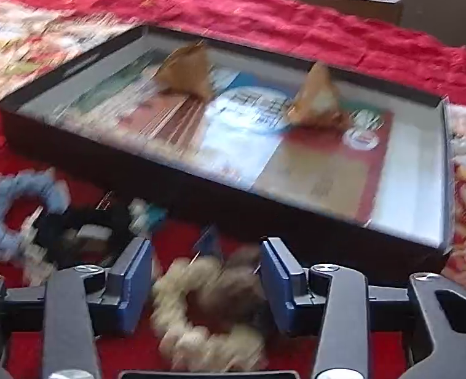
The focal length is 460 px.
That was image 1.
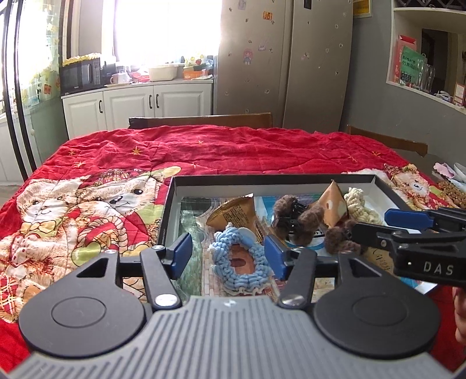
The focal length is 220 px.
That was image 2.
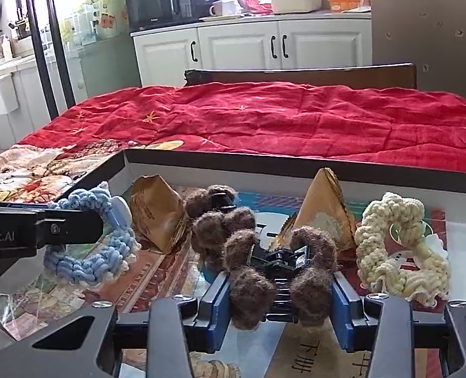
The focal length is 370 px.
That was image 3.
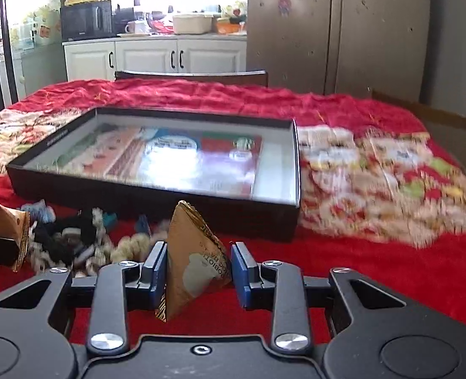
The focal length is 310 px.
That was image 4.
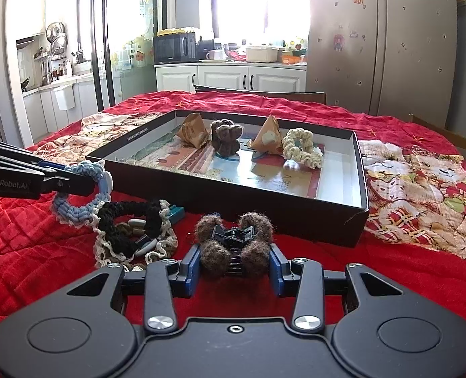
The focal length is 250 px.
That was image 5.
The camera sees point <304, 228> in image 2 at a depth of 20 centimetres.
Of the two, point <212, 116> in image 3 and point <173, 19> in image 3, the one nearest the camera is point <212, 116> in image 3.
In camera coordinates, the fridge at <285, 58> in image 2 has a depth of 115 centimetres.
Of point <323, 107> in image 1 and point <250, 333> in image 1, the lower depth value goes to point <250, 333> in image 1.
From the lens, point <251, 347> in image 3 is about 17 centimetres away.
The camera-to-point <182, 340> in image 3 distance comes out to 8 centimetres.
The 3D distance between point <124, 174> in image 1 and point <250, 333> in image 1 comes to 13 centimetres.
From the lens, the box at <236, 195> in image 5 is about 22 centimetres away.
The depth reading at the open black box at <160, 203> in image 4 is 28 centimetres.
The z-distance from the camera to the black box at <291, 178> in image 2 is 29 centimetres.
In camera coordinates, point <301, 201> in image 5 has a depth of 19 centimetres.
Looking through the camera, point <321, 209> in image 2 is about 21 centimetres away.
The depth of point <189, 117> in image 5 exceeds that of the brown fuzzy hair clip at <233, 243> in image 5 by 23 centimetres.
